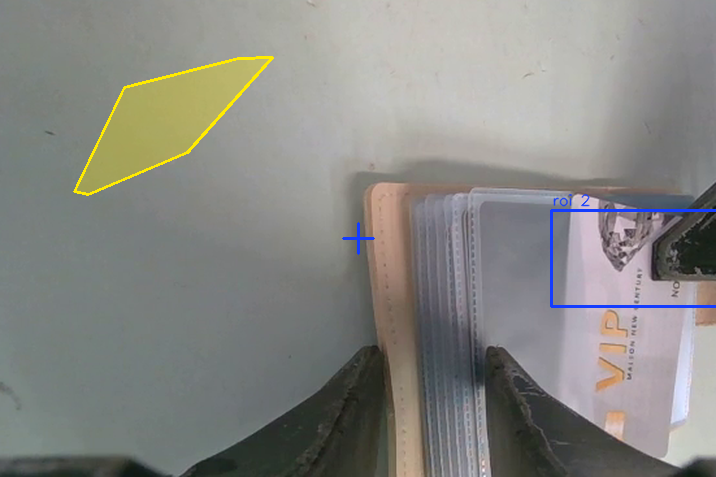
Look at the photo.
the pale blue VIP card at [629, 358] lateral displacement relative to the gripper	69 millimeters right
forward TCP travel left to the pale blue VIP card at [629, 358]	26 millimeters
